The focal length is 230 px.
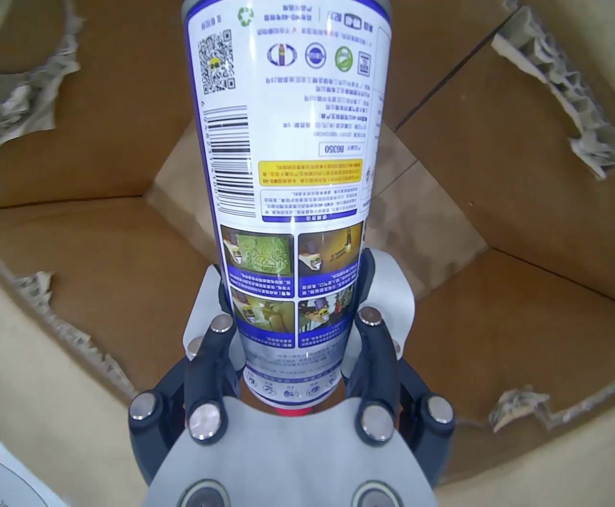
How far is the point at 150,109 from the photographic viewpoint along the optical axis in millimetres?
175

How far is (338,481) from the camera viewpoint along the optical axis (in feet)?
0.172

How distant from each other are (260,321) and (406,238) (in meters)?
0.191

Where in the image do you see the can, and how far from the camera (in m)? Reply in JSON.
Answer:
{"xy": [293, 144], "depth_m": 0.060}

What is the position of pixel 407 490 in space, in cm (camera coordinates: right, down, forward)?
(2.5, 5.6, 5.3)

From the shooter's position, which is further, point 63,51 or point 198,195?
point 198,195

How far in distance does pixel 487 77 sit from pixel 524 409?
0.498 ft

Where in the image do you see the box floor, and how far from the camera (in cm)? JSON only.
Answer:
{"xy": [97, 240], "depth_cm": 17.4}

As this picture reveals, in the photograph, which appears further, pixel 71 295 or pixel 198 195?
pixel 198 195

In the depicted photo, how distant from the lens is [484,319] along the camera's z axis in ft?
0.535

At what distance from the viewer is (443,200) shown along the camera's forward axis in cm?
21.6

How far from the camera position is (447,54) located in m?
0.092

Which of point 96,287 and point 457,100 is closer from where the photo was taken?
point 457,100

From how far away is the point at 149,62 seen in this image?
143mm

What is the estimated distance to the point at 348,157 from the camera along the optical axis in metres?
0.065

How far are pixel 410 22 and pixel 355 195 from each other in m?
0.093

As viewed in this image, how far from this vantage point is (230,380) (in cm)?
7.8

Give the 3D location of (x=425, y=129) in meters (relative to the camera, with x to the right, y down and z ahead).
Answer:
(0.085, -0.085, 0.155)

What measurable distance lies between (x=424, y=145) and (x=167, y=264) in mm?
240
